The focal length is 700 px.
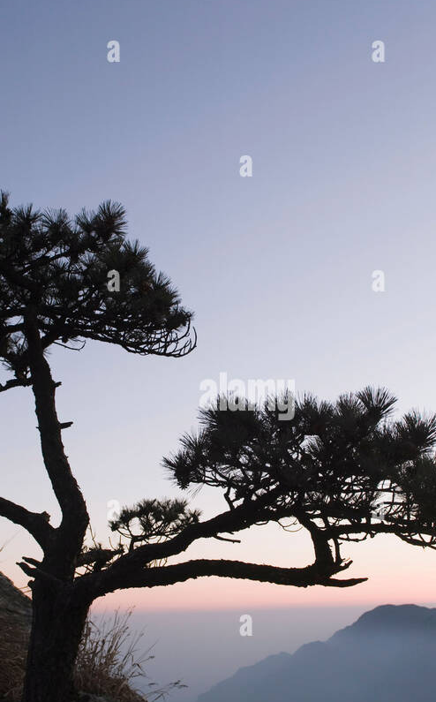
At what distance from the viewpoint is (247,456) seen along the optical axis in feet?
14.4

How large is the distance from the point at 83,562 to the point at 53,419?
119 centimetres

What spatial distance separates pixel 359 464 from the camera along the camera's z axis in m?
4.04

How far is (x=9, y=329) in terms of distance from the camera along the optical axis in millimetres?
5959

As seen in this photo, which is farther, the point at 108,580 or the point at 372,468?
the point at 108,580

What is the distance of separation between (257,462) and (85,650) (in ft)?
12.2

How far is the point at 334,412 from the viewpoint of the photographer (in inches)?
166

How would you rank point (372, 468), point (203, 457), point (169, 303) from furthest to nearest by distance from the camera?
point (169, 303)
point (203, 457)
point (372, 468)

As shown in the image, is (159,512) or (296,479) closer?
(296,479)

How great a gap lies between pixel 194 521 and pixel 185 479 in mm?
1089

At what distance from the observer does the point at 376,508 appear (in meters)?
4.14

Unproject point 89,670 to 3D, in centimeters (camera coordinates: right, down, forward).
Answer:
(-128, 317, 662)

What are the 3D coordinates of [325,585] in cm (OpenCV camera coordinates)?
(68, 149, 426)

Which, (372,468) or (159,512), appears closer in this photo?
(372,468)

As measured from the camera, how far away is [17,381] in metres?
5.83

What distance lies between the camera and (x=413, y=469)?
384 cm

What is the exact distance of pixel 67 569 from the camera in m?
5.16

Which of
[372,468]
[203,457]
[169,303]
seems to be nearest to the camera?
[372,468]

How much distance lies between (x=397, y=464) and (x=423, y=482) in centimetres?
27

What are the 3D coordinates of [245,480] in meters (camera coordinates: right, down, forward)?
(0.19, 0.87, 4.55)

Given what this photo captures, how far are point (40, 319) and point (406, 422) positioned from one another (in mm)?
3156

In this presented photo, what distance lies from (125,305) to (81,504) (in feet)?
5.20

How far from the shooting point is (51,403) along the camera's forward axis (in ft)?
18.7
